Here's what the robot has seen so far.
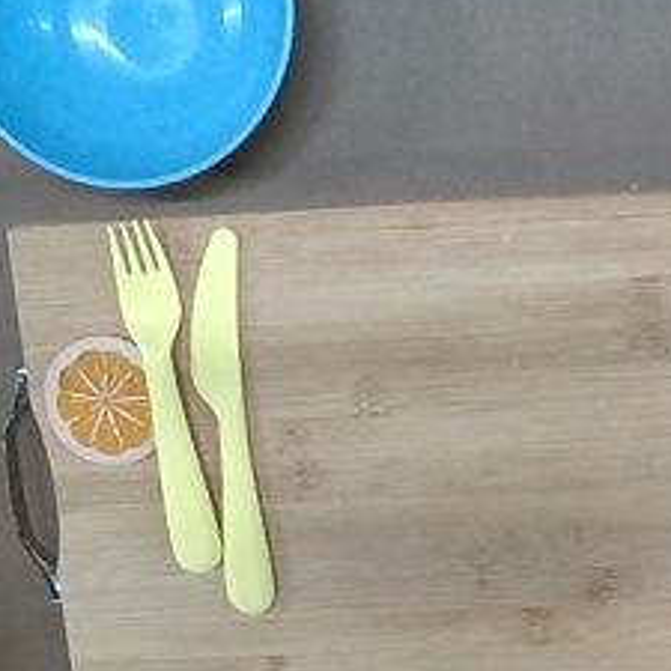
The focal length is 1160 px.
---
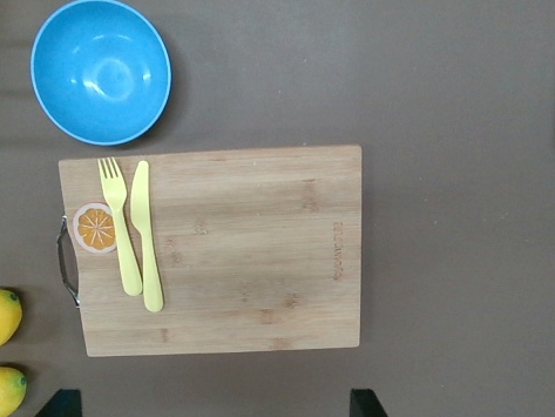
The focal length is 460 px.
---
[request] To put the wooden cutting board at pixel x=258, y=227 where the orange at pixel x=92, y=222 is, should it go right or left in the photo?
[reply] Left
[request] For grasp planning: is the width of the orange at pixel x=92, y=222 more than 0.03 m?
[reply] Yes
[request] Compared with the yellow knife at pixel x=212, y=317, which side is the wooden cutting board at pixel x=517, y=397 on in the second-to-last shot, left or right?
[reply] Right
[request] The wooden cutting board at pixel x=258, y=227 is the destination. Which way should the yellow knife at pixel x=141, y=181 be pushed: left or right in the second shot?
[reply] Right
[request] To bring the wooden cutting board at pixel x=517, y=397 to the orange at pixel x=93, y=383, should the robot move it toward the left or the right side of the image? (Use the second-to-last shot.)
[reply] Left
